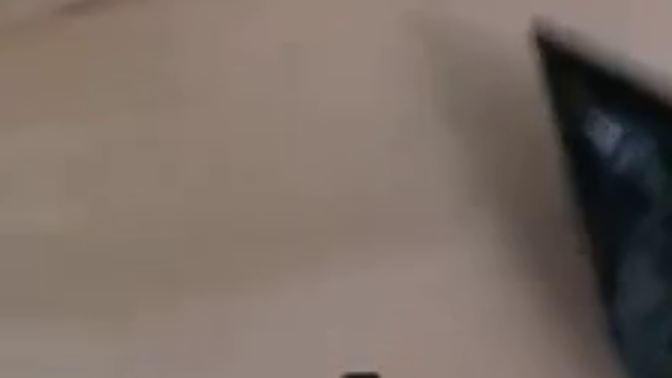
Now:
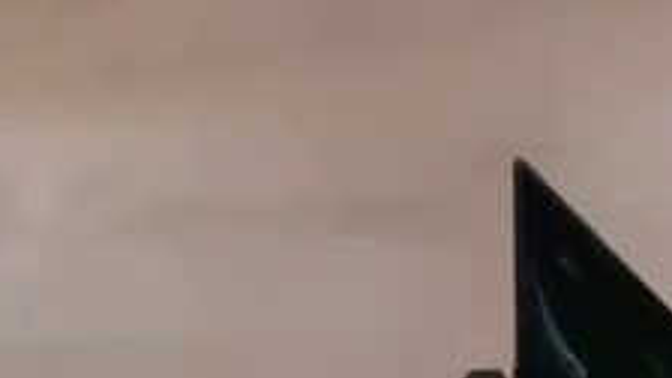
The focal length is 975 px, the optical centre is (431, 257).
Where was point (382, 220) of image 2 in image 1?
[366, 222]
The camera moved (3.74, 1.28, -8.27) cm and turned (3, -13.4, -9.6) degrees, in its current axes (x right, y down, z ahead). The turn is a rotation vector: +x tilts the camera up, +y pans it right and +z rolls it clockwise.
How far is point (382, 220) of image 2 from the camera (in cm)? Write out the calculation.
In image 1: (366, 222)
Lens distortion: small
Without the rotation = (366, 222) rotated by (-3, 13.4, 9.6) degrees = (597, 282)
Parallax in x = 597 − 382 = 215 px
Pixels from centre = 597 − 431 = 166 px
Depth = (focal length × move right − pixels from centre × move ahead) / parallax = (975 × 3.74 − 166 × (-8.27)) / 215 = (3646.5 − (-1372.82)) / 215 = 5019.32 / 215 = 23.3 cm
